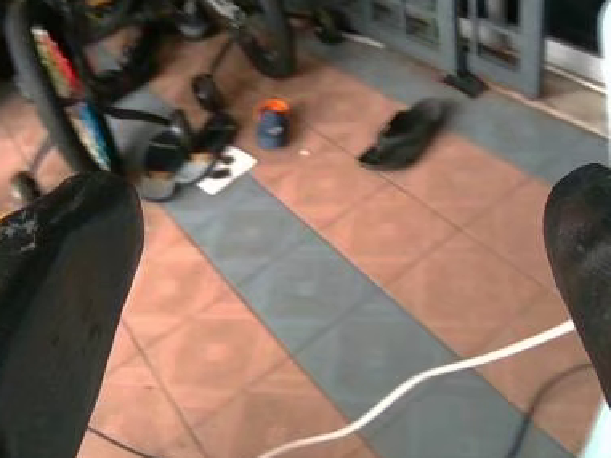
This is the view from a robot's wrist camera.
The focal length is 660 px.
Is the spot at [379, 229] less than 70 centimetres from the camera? no
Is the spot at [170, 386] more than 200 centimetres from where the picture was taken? no
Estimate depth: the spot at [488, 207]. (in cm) 113.0 centimetres
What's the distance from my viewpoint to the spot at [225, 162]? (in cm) 135.6 centimetres
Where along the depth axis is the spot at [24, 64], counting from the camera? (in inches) 43.2 inches
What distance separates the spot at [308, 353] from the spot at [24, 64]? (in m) 0.685 metres
